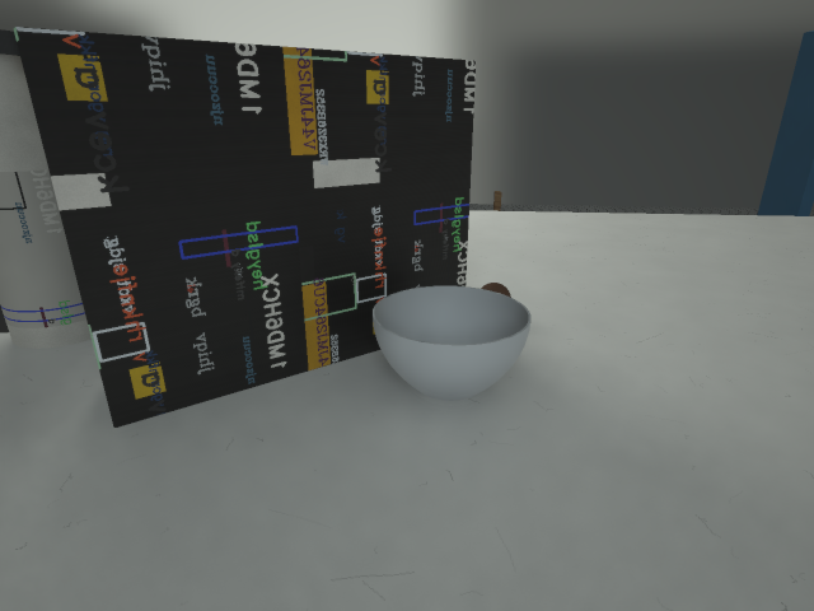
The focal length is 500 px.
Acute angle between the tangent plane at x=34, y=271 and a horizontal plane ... 90°
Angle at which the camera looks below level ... 21°
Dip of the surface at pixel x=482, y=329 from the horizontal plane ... 62°
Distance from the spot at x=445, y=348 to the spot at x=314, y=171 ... 12.1 cm
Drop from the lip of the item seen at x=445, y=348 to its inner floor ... 4.1 cm
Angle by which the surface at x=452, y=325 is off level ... 61°
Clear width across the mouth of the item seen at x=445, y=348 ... 8.6 cm
